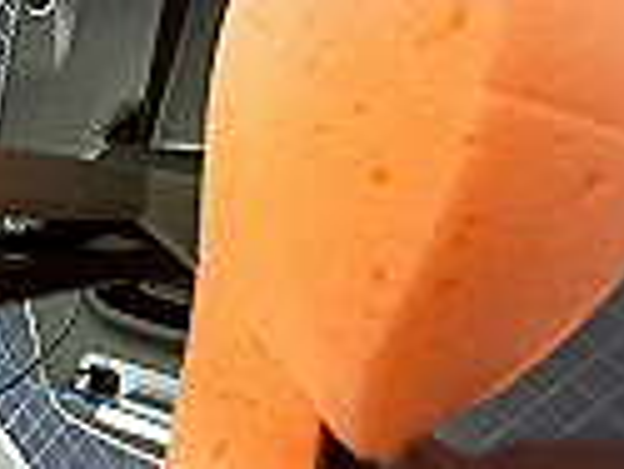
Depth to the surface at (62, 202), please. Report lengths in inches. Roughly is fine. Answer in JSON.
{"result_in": 8}
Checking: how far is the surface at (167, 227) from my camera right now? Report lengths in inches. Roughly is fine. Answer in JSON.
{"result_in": 10}
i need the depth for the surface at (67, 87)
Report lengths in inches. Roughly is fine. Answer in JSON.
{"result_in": 20}
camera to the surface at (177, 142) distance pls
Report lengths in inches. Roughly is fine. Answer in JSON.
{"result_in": 20}
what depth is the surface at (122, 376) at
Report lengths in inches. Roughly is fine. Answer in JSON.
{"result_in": 18}
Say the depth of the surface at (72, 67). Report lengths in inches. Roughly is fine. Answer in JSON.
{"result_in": 20}
